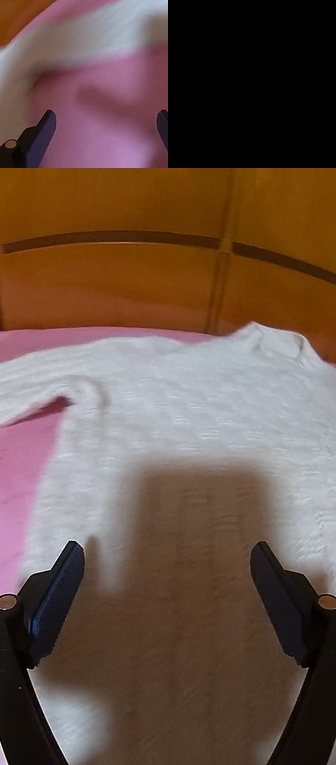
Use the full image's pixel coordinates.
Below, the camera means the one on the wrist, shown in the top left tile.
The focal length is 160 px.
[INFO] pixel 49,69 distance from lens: 246 mm.
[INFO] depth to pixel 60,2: 394 mm.
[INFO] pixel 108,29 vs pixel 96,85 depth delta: 35 mm.
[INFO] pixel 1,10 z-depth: 427 mm.
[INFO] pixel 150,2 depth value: 192 mm.
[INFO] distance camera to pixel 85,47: 219 mm.
